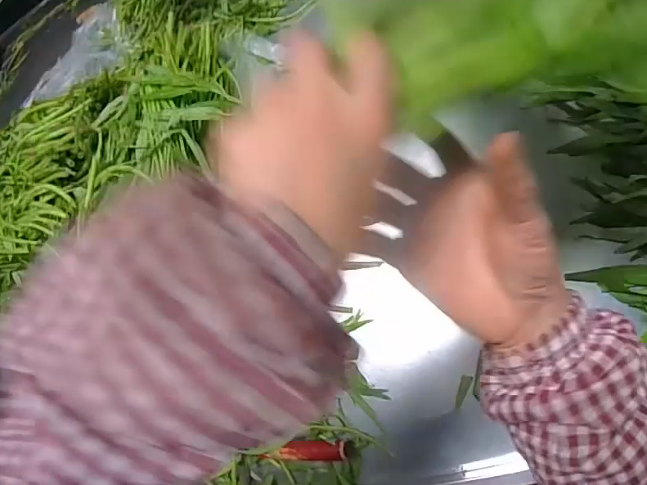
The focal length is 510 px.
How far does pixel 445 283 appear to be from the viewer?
266 mm

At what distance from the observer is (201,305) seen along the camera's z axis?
158mm

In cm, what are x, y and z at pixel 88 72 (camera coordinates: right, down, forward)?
(-50.9, -34.6, 93.3)

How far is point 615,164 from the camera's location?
506 millimetres

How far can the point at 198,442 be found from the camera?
16.2 cm

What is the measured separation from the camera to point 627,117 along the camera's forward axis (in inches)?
19.96

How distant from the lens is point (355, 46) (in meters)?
0.205

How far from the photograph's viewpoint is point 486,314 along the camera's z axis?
0.256 meters

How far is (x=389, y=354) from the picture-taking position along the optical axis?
57.0 cm

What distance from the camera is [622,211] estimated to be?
487 mm

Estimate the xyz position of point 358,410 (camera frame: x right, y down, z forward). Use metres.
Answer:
(0.036, 0.195, 0.565)

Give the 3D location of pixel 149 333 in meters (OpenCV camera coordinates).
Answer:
(-0.060, 0.030, 0.162)
